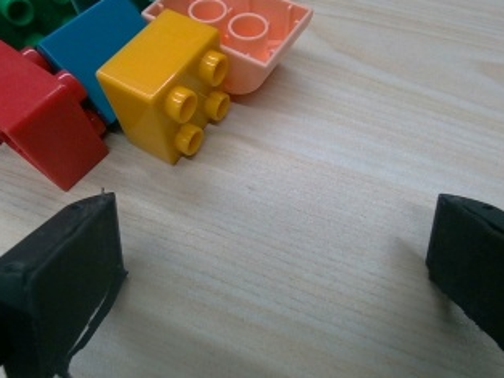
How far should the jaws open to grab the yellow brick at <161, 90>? Close to 0.040 metres.
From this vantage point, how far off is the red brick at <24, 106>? It's roughly 0.087 metres from the lens.
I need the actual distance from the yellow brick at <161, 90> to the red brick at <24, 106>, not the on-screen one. Approximately 0.034 metres.
